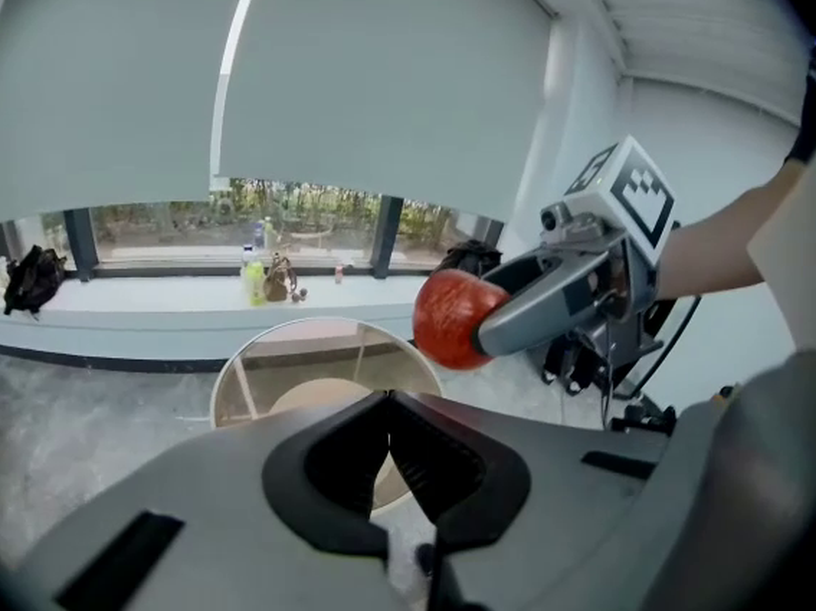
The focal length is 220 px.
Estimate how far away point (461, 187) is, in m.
1.22
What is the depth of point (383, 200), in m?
1.19
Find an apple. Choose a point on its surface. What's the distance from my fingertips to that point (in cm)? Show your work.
Where the fingertips would meet: pixel (405, 388), depth ≈ 11.0 cm
Apple: pixel (454, 319), depth ≈ 14.4 cm
Forward = object depth - fingertip depth = 14.4 - 11.0 = 3.4 cm
Right of the fingertips ≈ 3.5 cm
Down from the fingertips ≈ -3.2 cm
Distance = √(forward² + right² + down²) = √(3.4² + 3.5² + (-3.2)²) = 5.8 cm
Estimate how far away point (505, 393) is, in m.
1.25
